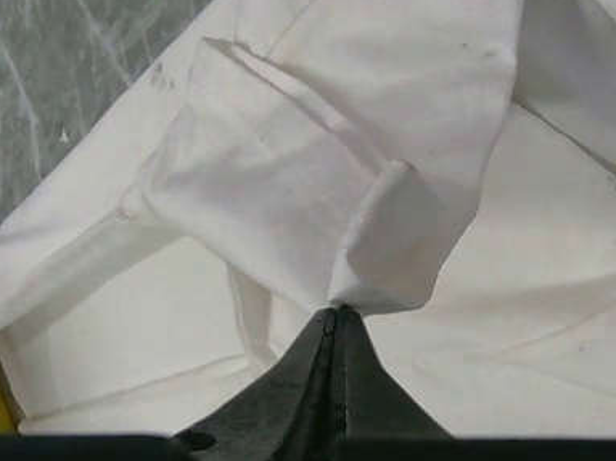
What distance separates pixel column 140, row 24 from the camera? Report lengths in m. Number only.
0.358
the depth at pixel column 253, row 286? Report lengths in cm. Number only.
35.2
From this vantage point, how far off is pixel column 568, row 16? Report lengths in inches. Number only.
8.0
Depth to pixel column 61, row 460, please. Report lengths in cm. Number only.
3.4
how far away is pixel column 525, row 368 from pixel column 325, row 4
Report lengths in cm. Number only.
15.9
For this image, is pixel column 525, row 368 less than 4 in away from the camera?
No
